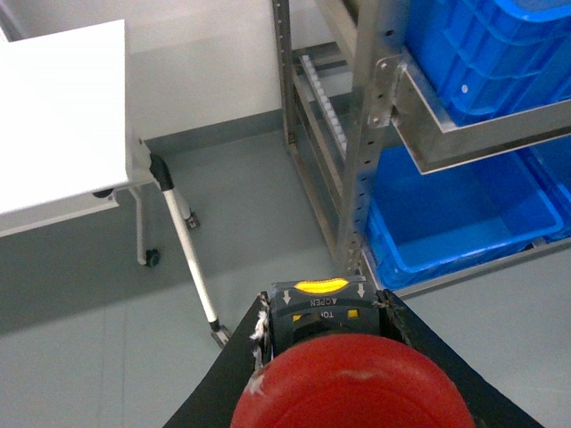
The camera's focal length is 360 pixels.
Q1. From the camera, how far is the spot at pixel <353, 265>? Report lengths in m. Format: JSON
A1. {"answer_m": 1.009}

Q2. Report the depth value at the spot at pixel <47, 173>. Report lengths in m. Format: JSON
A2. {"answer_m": 0.534}

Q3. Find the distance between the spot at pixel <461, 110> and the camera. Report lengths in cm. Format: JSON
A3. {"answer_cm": 46.2}

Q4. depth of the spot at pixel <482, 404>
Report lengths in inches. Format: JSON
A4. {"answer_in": 2.5}

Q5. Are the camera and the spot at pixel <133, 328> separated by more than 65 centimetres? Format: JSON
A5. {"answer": true}

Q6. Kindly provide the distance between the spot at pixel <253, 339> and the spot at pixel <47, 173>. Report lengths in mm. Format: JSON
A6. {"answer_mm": 591}

